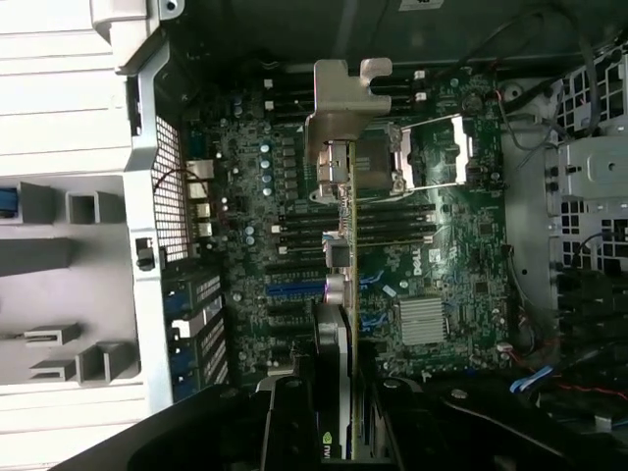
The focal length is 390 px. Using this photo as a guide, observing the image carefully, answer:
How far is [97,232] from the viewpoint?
388 millimetres

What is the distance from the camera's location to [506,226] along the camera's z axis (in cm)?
39.5

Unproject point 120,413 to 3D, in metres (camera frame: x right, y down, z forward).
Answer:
(-0.202, 0.181, 0.400)

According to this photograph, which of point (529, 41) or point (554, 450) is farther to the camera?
point (529, 41)

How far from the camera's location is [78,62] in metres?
0.386

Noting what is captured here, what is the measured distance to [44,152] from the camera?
0.390m

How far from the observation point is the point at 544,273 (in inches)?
15.82

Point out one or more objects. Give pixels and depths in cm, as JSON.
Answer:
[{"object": "gpu", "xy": [339, 284], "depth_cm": 15.7}]

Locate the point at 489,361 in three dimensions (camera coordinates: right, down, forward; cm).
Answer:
(17.9, 12.3, 39.0)

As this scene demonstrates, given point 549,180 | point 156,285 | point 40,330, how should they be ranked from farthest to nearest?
point 549,180 > point 40,330 > point 156,285

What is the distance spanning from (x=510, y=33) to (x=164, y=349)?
14.17 inches

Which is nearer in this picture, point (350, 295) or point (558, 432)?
point (558, 432)

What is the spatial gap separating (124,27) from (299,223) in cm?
21.1

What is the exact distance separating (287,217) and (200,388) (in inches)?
6.76

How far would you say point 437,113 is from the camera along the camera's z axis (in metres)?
0.379

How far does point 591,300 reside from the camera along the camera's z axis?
317 millimetres

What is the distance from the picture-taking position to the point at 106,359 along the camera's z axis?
0.354m

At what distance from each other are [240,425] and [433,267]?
0.319 meters
